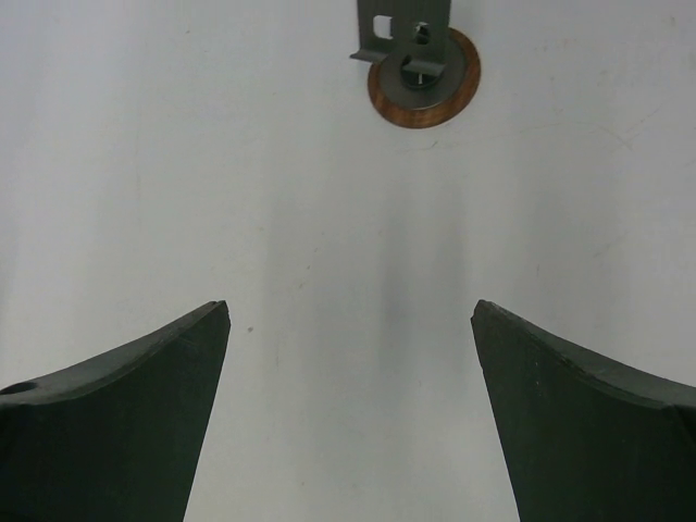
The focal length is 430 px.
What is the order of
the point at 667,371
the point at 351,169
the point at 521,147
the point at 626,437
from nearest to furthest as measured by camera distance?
1. the point at 626,437
2. the point at 667,371
3. the point at 521,147
4. the point at 351,169

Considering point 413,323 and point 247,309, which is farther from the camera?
point 247,309

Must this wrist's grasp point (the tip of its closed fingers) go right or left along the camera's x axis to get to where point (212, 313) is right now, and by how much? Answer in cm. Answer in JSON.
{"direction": "left", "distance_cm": 4.4}

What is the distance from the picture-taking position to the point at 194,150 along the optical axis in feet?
1.357

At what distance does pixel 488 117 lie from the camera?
13.27 inches

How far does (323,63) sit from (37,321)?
382mm

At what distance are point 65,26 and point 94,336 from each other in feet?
1.261

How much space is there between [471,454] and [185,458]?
23.2 centimetres

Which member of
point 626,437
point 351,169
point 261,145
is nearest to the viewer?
point 626,437

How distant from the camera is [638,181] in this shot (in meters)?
0.296

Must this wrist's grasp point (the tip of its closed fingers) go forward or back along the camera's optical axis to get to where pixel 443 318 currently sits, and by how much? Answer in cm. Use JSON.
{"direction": "forward", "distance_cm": 16.6}

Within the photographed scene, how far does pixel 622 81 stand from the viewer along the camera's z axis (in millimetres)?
313

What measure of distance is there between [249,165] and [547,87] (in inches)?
10.21

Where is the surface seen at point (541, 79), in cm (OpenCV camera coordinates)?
(14.8, -14.5, 33.1)

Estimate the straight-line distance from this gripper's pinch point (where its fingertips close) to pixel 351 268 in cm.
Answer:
19.4

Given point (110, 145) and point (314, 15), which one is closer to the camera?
point (314, 15)

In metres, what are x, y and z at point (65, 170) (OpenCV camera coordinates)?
(-0.312, -0.103, 0.457)

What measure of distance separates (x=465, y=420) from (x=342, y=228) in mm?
174

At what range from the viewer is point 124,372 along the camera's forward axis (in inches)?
3.43

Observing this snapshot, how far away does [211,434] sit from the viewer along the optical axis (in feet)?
1.142

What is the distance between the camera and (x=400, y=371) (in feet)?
1.037

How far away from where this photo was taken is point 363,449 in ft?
1.024

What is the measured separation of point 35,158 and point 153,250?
0.214m

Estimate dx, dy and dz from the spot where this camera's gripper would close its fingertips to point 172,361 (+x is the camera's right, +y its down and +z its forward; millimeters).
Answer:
(-44, 8, -43)

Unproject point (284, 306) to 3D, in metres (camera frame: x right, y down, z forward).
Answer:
(-0.057, 0.035, 0.353)

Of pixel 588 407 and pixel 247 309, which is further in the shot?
pixel 247 309

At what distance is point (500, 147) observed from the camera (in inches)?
12.98
